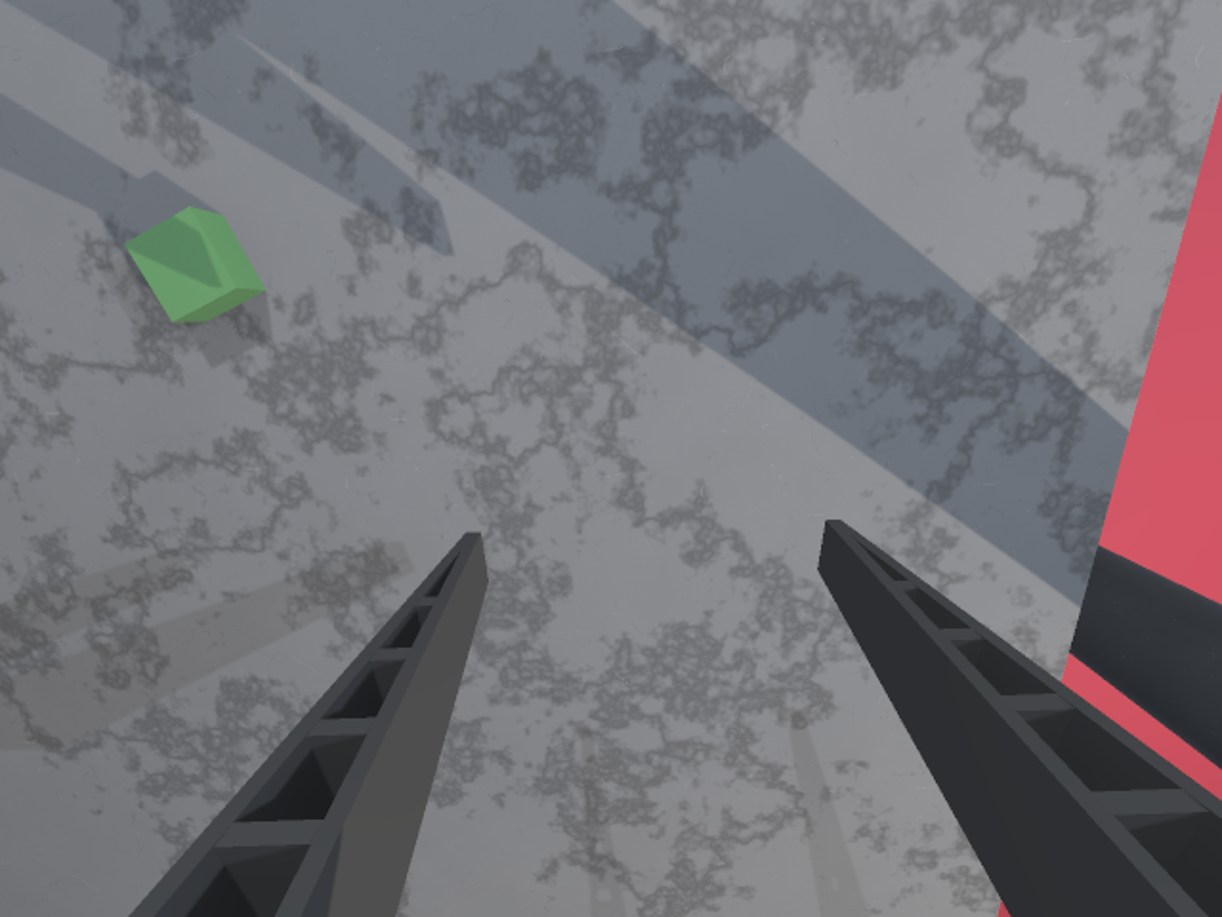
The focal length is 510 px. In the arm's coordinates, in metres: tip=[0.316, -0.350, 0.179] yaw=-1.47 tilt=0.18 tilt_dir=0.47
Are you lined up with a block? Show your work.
Block: at (195, 266)
Where the gripper would land: (647, 458)
Gap right in the image: about -0.165 m
Gap up in the image: about 0.080 m
Image right, in the arm's axes = (cos(yaw), sin(yaw)) = (cos(-1.47), sin(-1.47)) = (0.101, -0.995)
Image up, in the arm's axes = (-sin(yaw), cos(yaw)) = (0.995, 0.101)
Move = gap right * image right + gap up * image up = -0.165 * (0.101, -0.995) + 0.080 * (0.995, 0.101) = (0.063, 0.172) m
Target = tip + move = (0.316, -0.350) + (0.063, 0.172) = (0.379, -0.178) m
Distance to move = sqrt(0.063^2 + 0.172^2) = 0.183 m
Lined up (within 0.02 m)? 0.183 >= 0.02, so no
